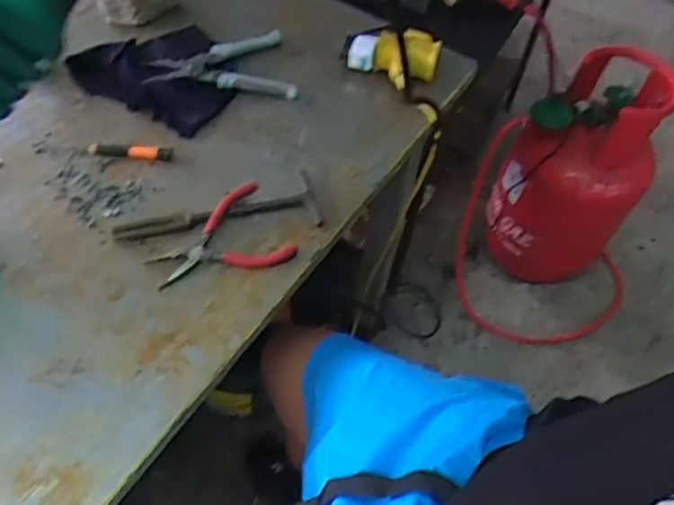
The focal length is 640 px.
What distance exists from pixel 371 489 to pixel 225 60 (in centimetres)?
59.1

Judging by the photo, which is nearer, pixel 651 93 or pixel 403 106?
pixel 403 106

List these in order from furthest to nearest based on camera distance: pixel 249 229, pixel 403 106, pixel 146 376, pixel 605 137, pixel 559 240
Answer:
pixel 559 240
pixel 605 137
pixel 403 106
pixel 249 229
pixel 146 376

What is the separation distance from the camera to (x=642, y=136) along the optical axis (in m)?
1.286

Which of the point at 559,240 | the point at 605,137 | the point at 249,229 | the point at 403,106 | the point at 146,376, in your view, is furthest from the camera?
the point at 559,240

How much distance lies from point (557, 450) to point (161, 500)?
1056 millimetres

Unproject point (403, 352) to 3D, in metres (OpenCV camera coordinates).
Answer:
(0.151, 0.226, 1.440)

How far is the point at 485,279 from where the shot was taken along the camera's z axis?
162.9 centimetres

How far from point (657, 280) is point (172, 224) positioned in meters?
1.403

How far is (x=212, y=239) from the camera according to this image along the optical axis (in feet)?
2.260

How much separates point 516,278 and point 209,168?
1.112 meters

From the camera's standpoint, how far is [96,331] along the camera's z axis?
628 millimetres

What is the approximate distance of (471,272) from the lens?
1.660 metres

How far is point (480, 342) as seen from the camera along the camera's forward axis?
59.64 inches

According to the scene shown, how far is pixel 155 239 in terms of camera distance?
0.691 meters

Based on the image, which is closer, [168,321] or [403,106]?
[168,321]

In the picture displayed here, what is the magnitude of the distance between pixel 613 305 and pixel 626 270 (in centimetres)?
10.3

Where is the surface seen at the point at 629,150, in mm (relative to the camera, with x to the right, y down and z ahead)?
(597, -208, 1301)

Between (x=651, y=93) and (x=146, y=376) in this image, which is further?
(x=651, y=93)

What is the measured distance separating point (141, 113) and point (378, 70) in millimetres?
311

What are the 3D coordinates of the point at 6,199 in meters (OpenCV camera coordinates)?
(-0.371, -0.059, 0.716)

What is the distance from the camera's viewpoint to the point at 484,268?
166.9 cm

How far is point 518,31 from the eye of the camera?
5.983ft
